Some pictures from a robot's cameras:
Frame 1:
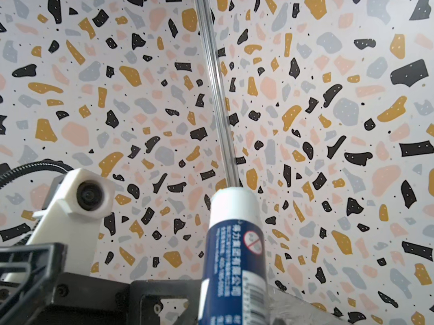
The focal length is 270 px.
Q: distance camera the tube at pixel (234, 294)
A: About 86 mm
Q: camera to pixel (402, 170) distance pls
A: About 500 mm
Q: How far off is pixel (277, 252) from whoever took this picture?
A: About 825 mm
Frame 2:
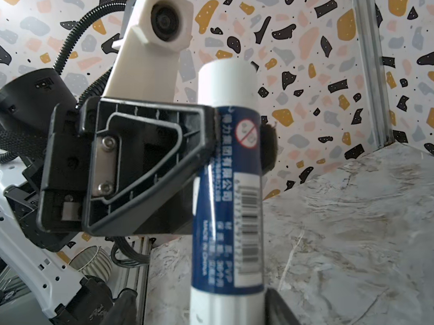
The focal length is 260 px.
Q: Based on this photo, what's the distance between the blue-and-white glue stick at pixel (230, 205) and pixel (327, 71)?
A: About 723 mm
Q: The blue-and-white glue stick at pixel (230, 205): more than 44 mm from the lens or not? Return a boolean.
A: True
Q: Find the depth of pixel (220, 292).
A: About 82 mm
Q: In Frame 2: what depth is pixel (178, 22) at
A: About 161 mm
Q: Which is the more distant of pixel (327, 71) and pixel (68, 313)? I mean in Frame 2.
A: Pixel (327, 71)
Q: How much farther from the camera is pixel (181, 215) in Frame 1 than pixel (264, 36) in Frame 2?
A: 181 mm
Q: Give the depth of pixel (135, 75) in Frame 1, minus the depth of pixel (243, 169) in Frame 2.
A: 705 mm
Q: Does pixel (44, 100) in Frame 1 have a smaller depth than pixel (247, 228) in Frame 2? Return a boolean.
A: False
